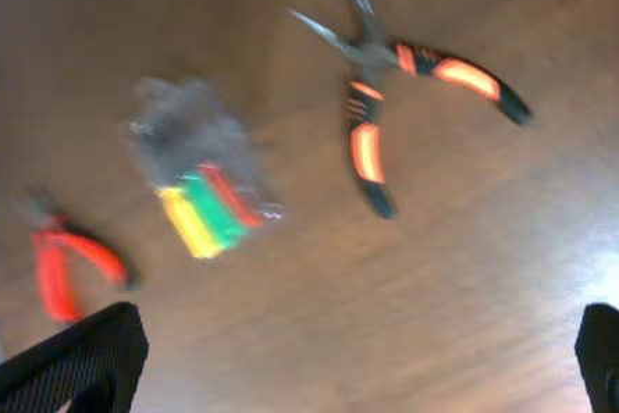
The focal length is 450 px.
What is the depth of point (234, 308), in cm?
33.2
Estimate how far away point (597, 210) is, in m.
0.287
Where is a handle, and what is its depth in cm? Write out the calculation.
Position in the image: (423, 60)
Edge pixels: (393, 46), (528, 108)
Apparent span = √((528 - 393)² + (108 - 46)²) = 149 px
Actual span ≈ 9.6 cm
Distance = focal length × actual span / apparent span = 450 × 9.6 / 149 = 29.0 cm
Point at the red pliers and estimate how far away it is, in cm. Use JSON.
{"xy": [54, 234], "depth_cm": 34.8}
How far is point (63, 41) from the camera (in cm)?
34.0
